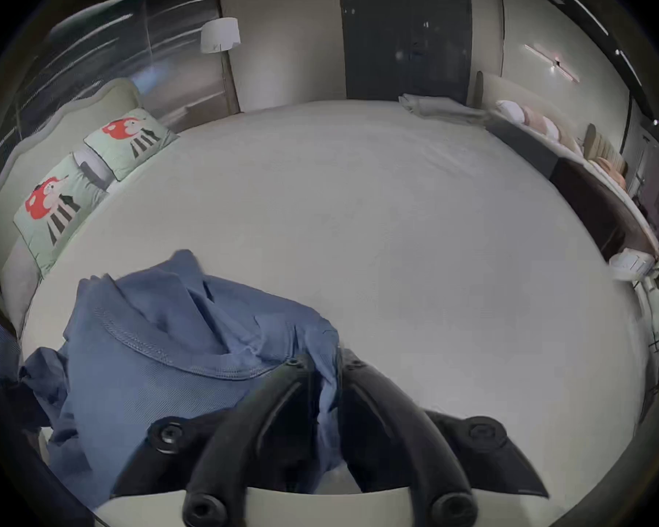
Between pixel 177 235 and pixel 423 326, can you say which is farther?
pixel 177 235

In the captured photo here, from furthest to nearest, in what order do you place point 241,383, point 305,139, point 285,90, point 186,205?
1. point 285,90
2. point 305,139
3. point 186,205
4. point 241,383

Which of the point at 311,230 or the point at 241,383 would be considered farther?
the point at 311,230

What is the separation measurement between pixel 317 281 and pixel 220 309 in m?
0.079

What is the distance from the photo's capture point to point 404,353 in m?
0.126

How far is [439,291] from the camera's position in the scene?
0.153 meters

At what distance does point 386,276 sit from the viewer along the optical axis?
16.6 centimetres

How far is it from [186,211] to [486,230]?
0.401 metres

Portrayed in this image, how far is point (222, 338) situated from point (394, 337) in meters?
0.121

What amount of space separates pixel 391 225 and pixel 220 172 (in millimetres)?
322

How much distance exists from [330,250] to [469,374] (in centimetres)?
15.2

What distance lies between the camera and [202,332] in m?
0.127

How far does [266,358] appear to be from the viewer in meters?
0.117

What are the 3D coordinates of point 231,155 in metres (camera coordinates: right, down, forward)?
(-0.215, -0.238, 0.385)

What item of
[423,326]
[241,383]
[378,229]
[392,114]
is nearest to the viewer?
[241,383]

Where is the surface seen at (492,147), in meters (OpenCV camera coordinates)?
(0.438, -0.312, 0.386)

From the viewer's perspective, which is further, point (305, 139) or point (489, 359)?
point (305, 139)

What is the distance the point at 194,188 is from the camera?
12.01 inches

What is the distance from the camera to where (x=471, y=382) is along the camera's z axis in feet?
0.347

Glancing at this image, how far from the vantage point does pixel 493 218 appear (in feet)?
0.672

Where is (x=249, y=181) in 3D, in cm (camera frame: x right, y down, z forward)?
(-12.2, -12.5, 28.7)

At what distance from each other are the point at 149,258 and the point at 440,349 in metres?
0.327

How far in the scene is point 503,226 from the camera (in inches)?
7.68
